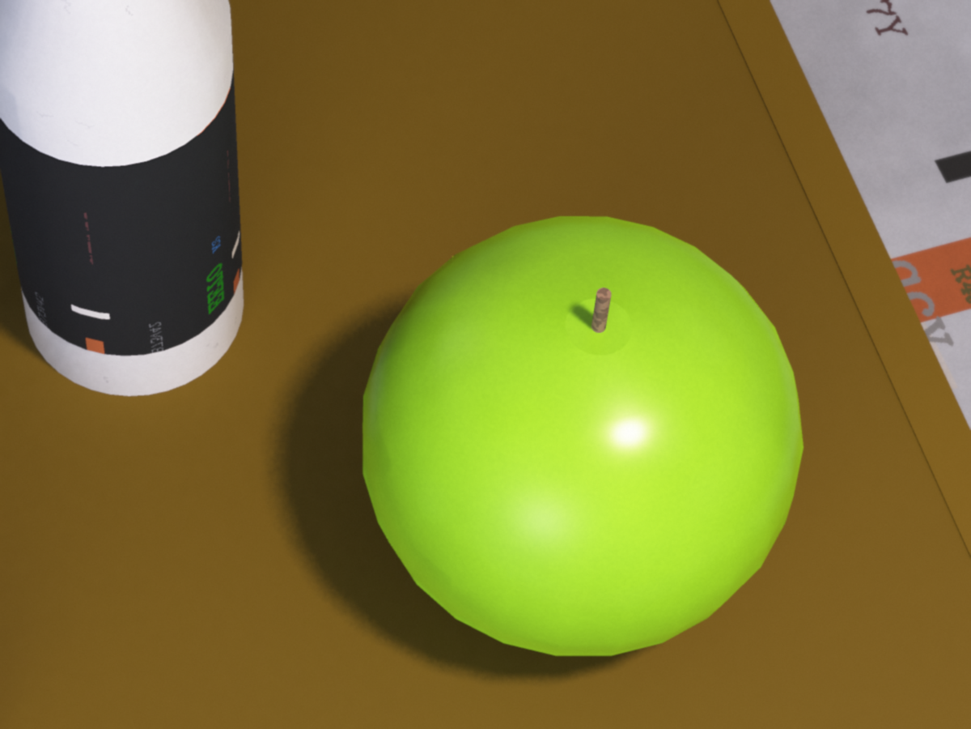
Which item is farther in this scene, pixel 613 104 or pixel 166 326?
pixel 613 104

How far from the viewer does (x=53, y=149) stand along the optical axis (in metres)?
0.466

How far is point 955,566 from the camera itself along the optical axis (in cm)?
52.2

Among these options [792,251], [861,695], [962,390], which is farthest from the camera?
[962,390]

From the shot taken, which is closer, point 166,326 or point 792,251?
point 166,326

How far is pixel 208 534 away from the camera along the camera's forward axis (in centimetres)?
51.8

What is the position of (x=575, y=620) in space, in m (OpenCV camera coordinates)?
(0.016, 0.044, 0.466)

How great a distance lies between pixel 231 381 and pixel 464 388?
0.295 feet

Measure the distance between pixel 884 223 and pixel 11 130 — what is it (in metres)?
0.413

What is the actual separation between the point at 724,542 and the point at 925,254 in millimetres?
377

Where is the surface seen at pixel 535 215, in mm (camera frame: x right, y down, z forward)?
(10, -31, 561)

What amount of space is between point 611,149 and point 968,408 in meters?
0.259

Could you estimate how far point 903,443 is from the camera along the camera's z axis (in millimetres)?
536

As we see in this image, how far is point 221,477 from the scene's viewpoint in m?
0.524

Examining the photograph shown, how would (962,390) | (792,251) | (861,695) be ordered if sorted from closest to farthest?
(861,695), (792,251), (962,390)

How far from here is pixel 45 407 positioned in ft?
1.741

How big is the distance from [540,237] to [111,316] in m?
0.087

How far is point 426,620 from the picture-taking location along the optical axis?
51.0 cm

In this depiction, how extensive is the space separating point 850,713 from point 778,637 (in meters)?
0.020

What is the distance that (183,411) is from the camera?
20.93 inches

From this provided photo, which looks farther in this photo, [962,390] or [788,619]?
[962,390]

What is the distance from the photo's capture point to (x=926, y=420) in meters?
0.539

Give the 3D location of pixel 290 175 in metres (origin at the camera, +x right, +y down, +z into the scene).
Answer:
(-0.041, -0.039, 0.563)
